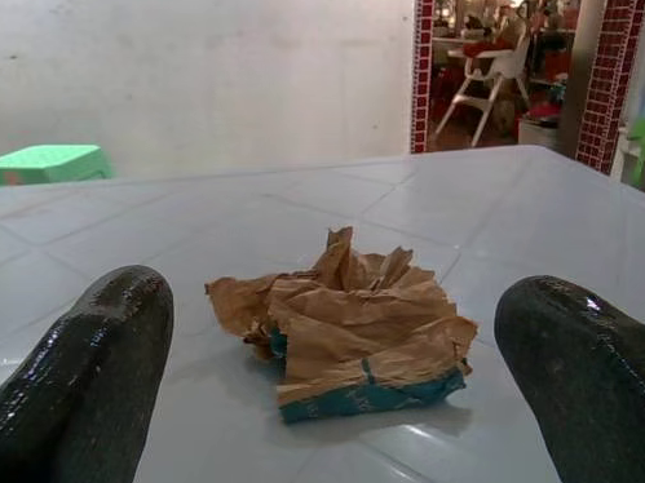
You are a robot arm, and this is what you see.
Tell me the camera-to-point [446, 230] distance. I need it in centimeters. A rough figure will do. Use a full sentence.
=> Point [446, 230] sits 48 centimeters from the camera.
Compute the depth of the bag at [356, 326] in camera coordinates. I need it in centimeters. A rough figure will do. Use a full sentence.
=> The distance from the camera to the bag at [356, 326] is 31 centimeters.
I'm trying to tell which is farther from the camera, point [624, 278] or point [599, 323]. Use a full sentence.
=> Checking point [624, 278] against point [599, 323], the farther from the camera turns out to be point [624, 278].
